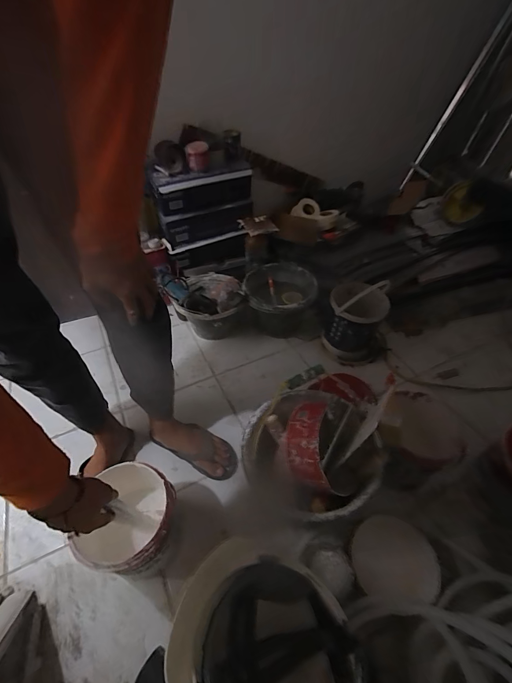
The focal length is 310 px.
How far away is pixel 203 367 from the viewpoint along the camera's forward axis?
1.046m

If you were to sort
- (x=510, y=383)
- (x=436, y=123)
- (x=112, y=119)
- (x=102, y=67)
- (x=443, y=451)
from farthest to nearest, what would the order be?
(x=436, y=123), (x=510, y=383), (x=443, y=451), (x=112, y=119), (x=102, y=67)

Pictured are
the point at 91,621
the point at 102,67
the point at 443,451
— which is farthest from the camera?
the point at 443,451

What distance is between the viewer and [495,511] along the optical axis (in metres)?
0.691

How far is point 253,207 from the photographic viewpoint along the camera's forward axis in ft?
4.025

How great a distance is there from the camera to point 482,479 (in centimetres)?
72.8

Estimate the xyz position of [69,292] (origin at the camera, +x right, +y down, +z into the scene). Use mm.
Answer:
(-682, -178, 1127)

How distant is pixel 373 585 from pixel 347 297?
809 millimetres

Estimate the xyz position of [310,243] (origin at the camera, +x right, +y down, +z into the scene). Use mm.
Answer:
(214, -381, 1227)

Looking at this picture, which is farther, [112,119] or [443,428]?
[443,428]

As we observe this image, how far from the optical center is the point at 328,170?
138.7 centimetres

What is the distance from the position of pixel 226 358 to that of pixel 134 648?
74.3 centimetres

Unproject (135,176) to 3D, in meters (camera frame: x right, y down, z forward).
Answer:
(-0.137, -0.187, 0.360)

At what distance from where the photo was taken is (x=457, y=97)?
147.2 centimetres

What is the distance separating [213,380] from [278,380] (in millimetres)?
218

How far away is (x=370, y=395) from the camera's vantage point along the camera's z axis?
955 millimetres

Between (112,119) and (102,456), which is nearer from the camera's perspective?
(112,119)

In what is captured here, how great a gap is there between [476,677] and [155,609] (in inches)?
21.71

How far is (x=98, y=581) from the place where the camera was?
61.4cm

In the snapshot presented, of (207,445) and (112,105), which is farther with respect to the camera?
(207,445)

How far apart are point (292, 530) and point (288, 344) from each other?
629 mm

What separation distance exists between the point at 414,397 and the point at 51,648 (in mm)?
920

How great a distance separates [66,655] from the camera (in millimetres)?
535
